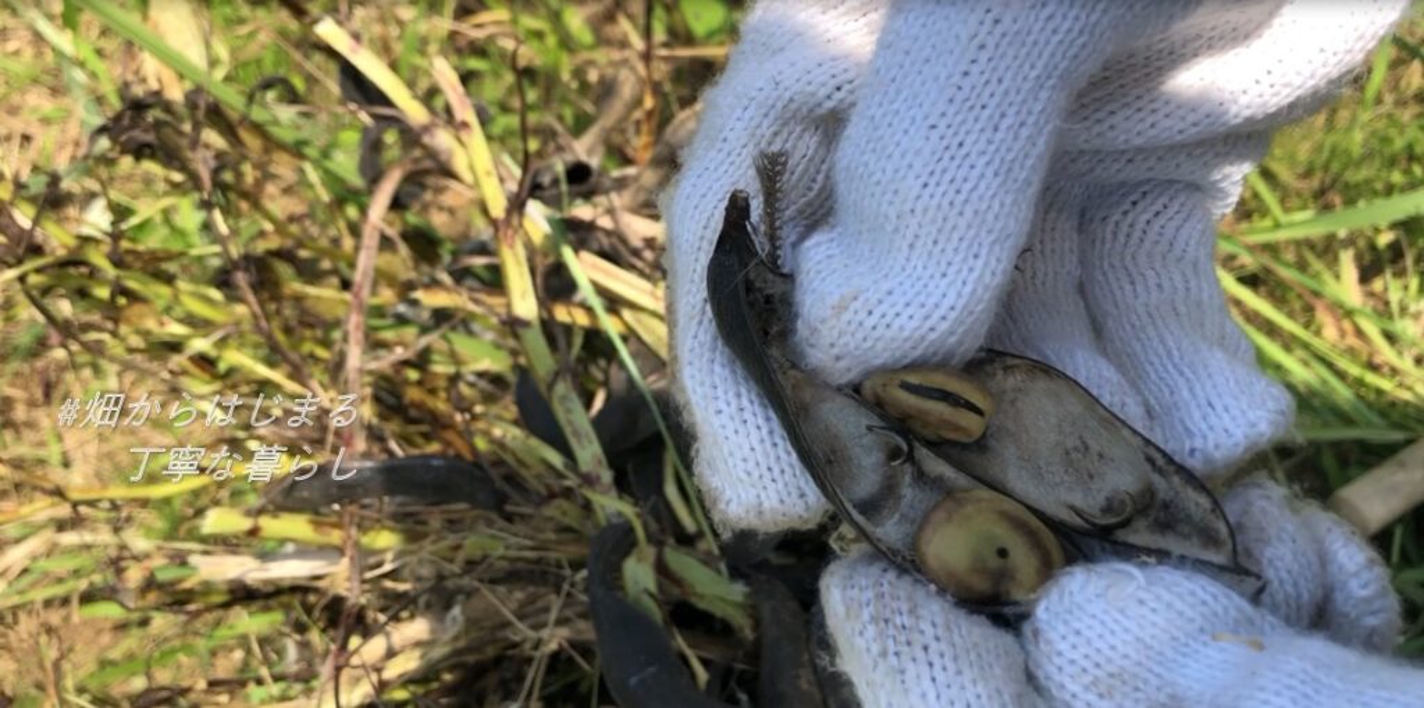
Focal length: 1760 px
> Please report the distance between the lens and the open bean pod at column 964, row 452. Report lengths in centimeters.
I'd say 20.8 centimeters.
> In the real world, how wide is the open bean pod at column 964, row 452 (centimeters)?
It measures about 2.8 centimeters.
